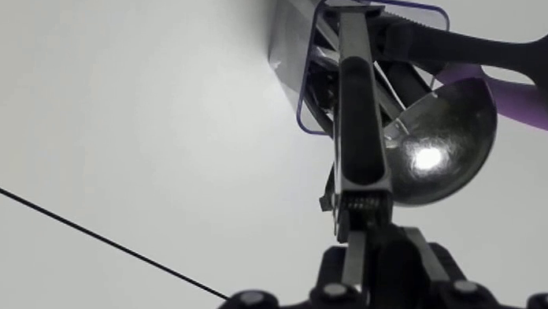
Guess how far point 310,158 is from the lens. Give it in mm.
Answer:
617mm
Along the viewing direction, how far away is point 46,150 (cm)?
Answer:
55.9cm
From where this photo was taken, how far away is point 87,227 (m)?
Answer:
0.602m
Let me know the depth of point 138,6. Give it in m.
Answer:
0.521m
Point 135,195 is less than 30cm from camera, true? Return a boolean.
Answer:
false
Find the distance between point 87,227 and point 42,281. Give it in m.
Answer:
0.091m
